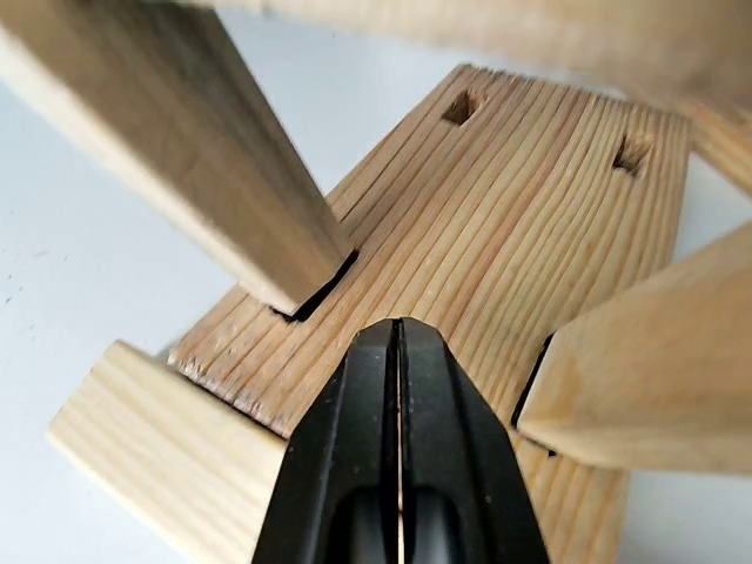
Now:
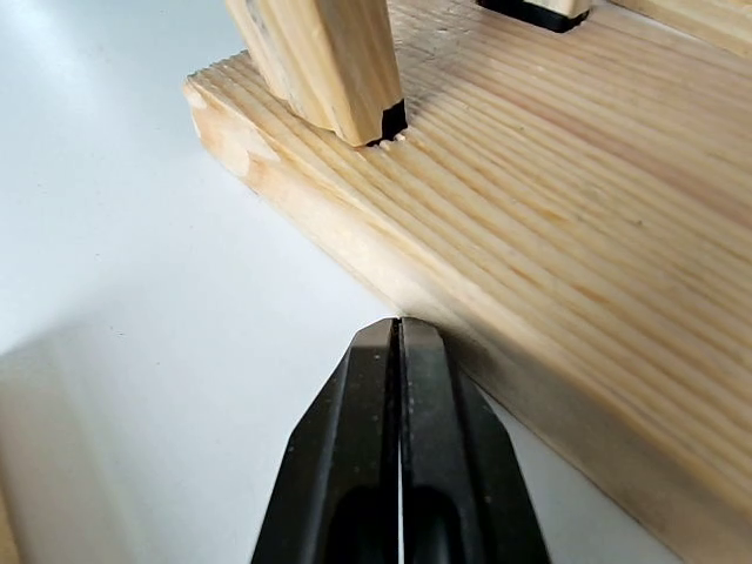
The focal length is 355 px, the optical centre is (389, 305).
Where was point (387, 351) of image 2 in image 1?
on the gripper
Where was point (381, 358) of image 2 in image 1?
on the gripper
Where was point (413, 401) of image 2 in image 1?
on the gripper
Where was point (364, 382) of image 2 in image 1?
on the gripper
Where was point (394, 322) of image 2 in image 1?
on the gripper
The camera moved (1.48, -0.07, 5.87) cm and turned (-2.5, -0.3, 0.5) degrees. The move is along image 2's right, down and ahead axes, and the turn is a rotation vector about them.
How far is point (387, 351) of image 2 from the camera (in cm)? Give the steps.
Same point in image 1: it moves with the camera, so can't triangulate
Estimated depth ~ 7.5 cm
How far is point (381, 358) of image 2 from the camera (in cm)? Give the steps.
Same point in image 1: it moves with the camera, so can't triangulate
Estimated depth ~ 7.3 cm
